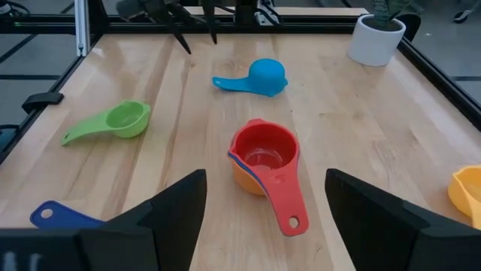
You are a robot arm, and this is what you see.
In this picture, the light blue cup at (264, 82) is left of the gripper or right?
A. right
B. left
A.

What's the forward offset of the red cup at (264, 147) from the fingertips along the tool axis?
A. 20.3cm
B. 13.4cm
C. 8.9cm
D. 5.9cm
A.

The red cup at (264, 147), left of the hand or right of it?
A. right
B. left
A.

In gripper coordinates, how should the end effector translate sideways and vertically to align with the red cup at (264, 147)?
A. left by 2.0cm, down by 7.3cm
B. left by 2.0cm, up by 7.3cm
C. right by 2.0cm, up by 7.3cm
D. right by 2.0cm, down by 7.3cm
D.

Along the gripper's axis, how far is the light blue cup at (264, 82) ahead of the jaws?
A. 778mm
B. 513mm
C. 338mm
C.

